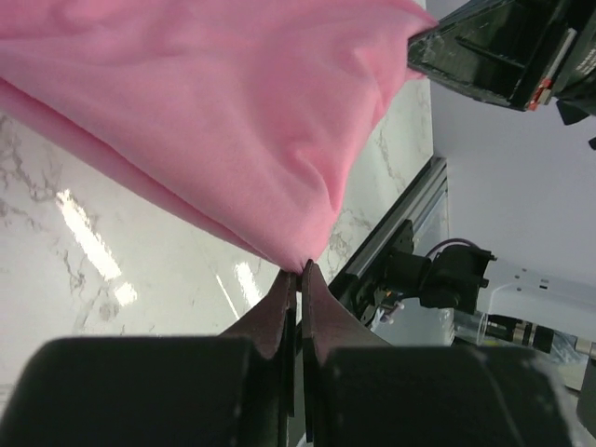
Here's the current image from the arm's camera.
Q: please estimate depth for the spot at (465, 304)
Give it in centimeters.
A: About 47.9cm
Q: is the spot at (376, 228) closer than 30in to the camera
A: Yes
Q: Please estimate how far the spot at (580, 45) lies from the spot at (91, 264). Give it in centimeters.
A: About 32.9cm
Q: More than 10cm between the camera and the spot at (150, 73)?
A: Yes
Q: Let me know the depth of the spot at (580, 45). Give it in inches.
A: About 8.6in
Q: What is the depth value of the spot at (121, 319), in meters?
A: About 0.247m
